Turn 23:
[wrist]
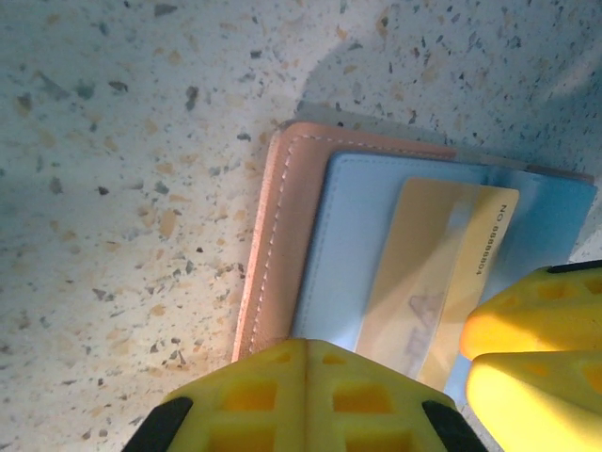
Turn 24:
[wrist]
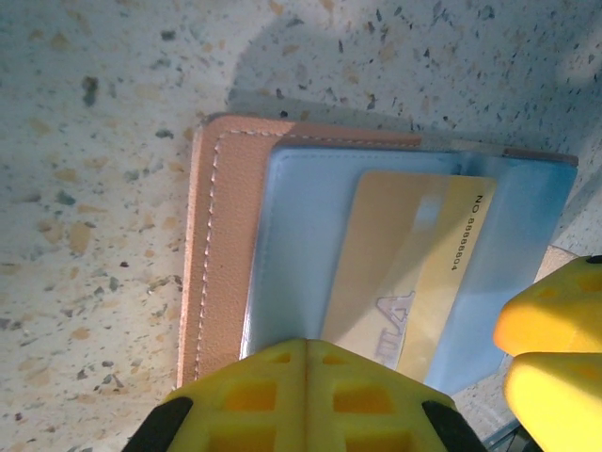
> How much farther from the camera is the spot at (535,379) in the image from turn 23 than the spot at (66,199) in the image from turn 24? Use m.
0.022 m
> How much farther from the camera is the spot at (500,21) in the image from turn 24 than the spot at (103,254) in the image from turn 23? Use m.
0.033 m
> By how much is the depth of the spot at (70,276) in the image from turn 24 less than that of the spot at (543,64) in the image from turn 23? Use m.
0.056 m
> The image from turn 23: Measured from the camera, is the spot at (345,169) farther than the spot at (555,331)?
no
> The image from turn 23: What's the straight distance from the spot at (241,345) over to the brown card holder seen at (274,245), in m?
about 0.028 m
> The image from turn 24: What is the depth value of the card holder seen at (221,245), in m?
about 0.074 m
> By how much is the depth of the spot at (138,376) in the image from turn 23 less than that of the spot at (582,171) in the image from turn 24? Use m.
0.091 m
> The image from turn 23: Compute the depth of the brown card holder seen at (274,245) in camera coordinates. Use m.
about 0.083 m
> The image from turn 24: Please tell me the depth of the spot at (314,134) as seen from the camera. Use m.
about 0.076 m
